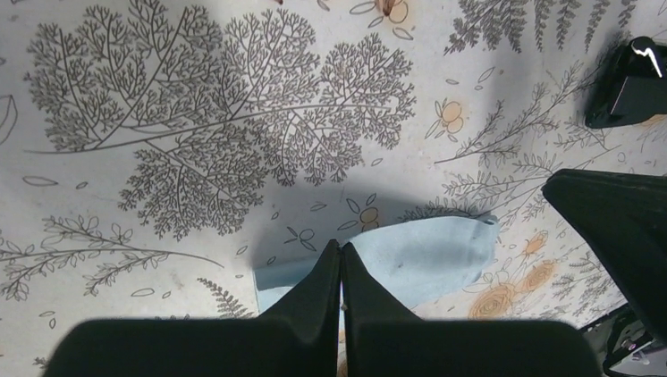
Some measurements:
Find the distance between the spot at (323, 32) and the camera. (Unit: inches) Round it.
Around 5 inches

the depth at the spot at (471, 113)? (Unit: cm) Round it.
Around 18 centimetres

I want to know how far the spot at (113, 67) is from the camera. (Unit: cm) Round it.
Around 12 centimetres

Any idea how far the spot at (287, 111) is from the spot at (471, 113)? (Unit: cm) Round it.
Around 9 centimetres

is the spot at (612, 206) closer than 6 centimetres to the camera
No

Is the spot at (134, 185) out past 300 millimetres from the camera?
No

